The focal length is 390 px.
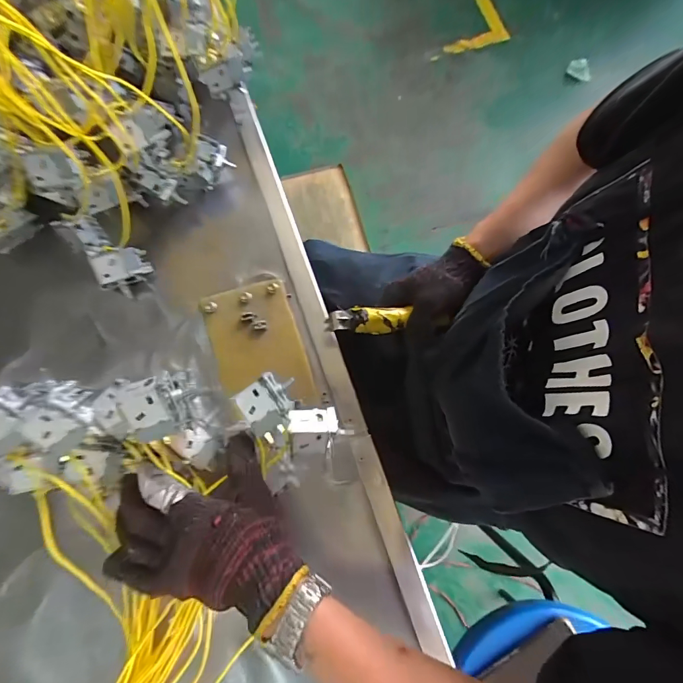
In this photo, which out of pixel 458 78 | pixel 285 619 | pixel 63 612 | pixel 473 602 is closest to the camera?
pixel 285 619

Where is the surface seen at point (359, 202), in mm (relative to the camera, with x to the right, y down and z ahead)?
(53, -409, 1141)

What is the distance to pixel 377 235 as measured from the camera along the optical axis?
120.6 cm

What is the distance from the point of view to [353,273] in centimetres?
57.3

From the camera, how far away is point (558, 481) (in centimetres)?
24.4

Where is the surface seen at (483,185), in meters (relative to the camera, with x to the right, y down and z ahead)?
(0.454, -0.498, 1.237)

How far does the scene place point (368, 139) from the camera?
1.099 m

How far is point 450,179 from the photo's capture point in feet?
3.977

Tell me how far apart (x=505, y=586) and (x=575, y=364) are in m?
1.081

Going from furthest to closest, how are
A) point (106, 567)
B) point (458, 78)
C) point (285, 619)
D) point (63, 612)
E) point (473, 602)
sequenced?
1. point (458, 78)
2. point (473, 602)
3. point (63, 612)
4. point (106, 567)
5. point (285, 619)

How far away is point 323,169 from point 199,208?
860mm

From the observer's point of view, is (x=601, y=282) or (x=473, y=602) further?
(x=473, y=602)

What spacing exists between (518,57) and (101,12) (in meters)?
1.274

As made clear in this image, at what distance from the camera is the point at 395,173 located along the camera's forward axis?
116.0 cm

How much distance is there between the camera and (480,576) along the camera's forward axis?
1.069 meters

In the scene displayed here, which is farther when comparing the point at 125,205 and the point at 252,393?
the point at 125,205

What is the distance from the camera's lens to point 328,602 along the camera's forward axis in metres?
0.298

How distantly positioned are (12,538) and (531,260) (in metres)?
0.562

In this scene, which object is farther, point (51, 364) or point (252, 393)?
point (51, 364)

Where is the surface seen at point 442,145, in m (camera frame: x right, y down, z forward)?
(0.309, -0.596, 1.181)

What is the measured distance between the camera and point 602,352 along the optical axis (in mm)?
239

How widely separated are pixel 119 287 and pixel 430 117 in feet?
3.646

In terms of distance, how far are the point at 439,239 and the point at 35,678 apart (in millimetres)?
1254
